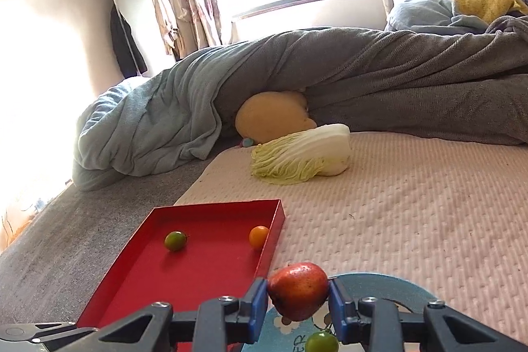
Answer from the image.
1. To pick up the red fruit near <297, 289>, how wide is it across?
2.8 cm.
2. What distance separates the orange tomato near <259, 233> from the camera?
39.9 cm.
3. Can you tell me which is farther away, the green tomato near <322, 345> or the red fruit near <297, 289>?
The green tomato.
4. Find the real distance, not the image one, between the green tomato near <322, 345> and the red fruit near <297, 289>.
14.9 cm.
